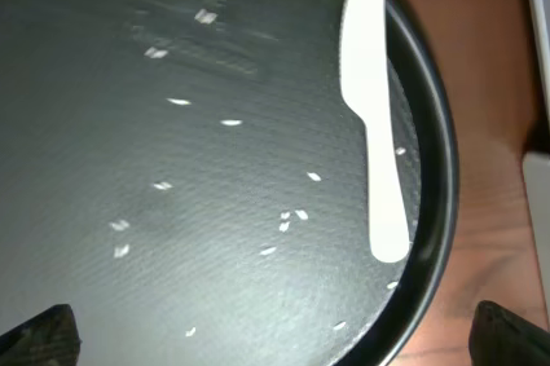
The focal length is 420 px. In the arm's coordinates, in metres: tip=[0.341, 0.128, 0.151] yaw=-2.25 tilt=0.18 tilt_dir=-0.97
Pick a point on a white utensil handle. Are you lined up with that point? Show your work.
White utensil handle: at (386, 206)
Going straight down, the gripper lands at: (262, 175)
Error right in the picture ≈ 0.075 m
Error up in the picture ≈ -0.018 m
Picture right, in the arm's axes = (cos(yaw), sin(yaw)) = (cos(-2.25), sin(-2.25)) = (-0.628, -0.778)
Picture up, in the arm's axes = (-sin(yaw), cos(yaw)) = (0.778, -0.628)
Move = error right · picture right + error up · picture up = 0.075 · (-0.628, -0.778) + (-0.018) · (0.778, -0.628) = (-0.061, -0.047) m
Target = tip + move = (0.341, 0.128) + (-0.061, -0.047) = (0.280, 0.081) m
Length of the move = √((-0.061)² + (-0.047)²) = 0.077 m
Lined up (within 0.02 m)? 0.077 ≥ 0.02, so no
